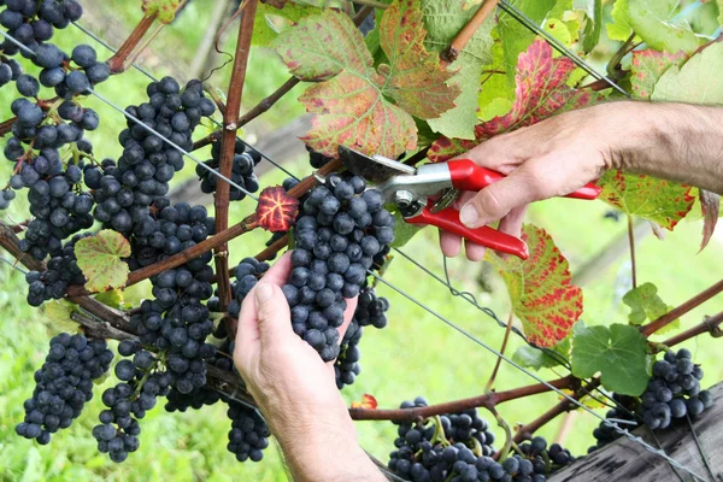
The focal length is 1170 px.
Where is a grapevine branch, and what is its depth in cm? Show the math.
Location: (458, 405)
Edge pixels: (352, 417), (576, 381)
Span in the image = sqrt((576 - 352)^2 + (417 - 381)^2) = 227 px
Physical span: about 22.2 cm
Depth = focal length * physical span / span in the image = 1170 * 22.2 / 227 = 114.4 cm
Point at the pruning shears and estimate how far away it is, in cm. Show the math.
Location: (440, 194)
Edge pixels: (341, 160), (597, 197)
Span in the image = sqrt((597 - 341)^2 + (197 - 160)^2) = 259 px
Physical span: about 20.3 cm
Depth = focal length * physical span / span in the image = 1170 * 20.3 / 259 = 91.7 cm
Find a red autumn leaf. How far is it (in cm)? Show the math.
Location: (528, 100)
Edge pixels: (435, 162), (574, 65)
Span in the image = sqrt((574 - 435)^2 + (162 - 65)^2) = 169 px
Physical span: about 13.6 cm
Depth = focal length * physical span / span in the image = 1170 * 13.6 / 169 = 94.2 cm
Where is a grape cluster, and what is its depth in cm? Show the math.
Location: (333, 257)
Edge pixels: (309, 344), (357, 177)
Span in the image = sqrt((357 - 309)^2 + (344 - 177)^2) = 174 px
Physical span: about 12.9 cm
Depth = focal length * physical span / span in the image = 1170 * 12.9 / 174 = 86.7 cm
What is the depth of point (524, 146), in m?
0.93
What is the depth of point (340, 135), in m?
0.89
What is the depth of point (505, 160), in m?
0.93
